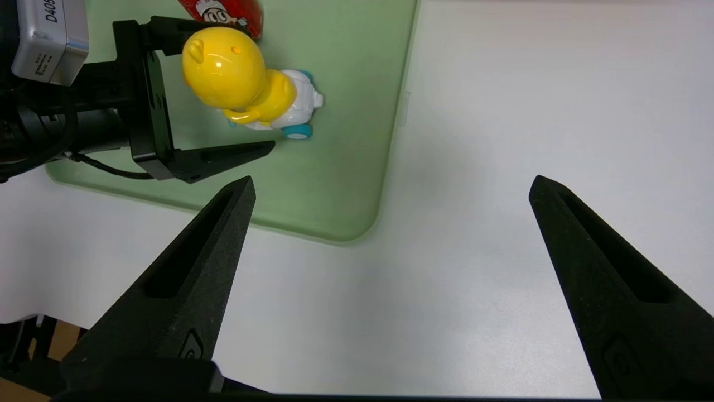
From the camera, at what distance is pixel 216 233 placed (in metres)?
0.09

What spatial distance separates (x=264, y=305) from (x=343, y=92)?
20.5 cm

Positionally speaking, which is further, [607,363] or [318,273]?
[318,273]

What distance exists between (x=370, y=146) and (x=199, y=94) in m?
0.14

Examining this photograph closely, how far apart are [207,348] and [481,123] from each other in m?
0.27

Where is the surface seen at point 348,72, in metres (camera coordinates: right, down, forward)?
(-0.011, -0.118, 0.327)

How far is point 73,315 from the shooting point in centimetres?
37.9

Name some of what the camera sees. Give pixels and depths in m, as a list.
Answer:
- white table (474, 252): 0.289 m

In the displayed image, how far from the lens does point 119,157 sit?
38.1 cm

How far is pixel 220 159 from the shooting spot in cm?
26.3

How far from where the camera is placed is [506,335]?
27.8 cm

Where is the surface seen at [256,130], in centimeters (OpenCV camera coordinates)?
(-9.9, -6.9, 34.4)

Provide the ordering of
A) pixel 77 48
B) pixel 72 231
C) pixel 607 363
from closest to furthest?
1. pixel 607 363
2. pixel 77 48
3. pixel 72 231

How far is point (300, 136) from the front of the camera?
31.9cm

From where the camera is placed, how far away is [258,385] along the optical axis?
1.057ft

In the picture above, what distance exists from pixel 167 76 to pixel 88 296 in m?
0.24

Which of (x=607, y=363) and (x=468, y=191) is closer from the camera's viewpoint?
(x=607, y=363)

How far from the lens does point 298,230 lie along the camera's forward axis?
1.066 feet
